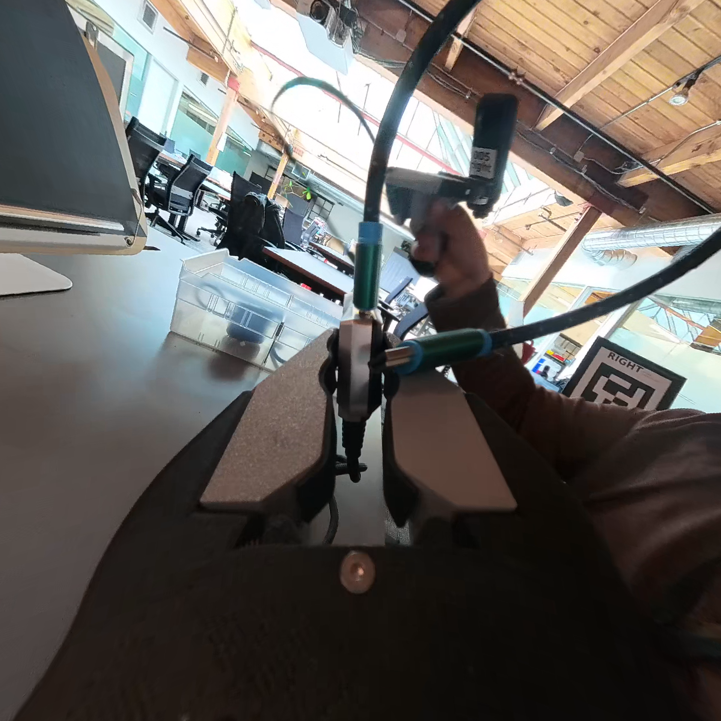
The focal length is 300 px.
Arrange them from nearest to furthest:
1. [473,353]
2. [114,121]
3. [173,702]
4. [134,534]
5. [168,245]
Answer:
[173,702]
[134,534]
[473,353]
[114,121]
[168,245]

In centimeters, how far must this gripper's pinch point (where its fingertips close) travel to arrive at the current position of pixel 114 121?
46.2

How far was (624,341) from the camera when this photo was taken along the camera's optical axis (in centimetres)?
429.6

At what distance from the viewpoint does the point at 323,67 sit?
4.348 metres

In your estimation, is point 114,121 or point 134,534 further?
point 114,121

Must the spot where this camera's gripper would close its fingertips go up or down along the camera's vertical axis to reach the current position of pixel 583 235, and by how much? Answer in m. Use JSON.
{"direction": "up", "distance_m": 1.639}

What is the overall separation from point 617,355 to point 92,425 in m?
1.203

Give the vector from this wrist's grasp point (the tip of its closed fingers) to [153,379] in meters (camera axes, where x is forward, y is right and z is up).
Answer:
(0.166, -0.218, -0.035)

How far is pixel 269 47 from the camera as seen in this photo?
4655 millimetres

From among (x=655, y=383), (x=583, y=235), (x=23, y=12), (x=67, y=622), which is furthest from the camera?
(x=583, y=235)

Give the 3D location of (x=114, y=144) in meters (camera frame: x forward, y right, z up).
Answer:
(0.364, -0.295, 0.260)

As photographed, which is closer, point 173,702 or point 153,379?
point 173,702

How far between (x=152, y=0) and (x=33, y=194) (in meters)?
7.918

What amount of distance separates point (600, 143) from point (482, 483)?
17.352 ft

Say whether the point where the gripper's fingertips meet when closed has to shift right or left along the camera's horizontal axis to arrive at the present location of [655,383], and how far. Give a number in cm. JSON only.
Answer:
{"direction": "right", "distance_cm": 86.0}

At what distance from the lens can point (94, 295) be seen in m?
0.402

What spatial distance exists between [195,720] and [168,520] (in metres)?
0.032

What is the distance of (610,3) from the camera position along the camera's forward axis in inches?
91.11

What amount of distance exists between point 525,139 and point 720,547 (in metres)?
4.788

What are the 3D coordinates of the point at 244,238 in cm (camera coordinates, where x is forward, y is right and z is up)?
(209.4, -80.2, 84.6)

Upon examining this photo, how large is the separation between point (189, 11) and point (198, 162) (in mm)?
3626

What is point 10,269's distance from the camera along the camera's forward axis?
0.356 m

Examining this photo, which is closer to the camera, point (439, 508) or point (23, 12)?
point (439, 508)

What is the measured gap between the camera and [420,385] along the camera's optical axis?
9.7cm

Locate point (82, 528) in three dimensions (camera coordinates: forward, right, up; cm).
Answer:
(18.0, -16.6, -10.0)

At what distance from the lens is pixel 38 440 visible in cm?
21.1

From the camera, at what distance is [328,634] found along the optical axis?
0.142ft
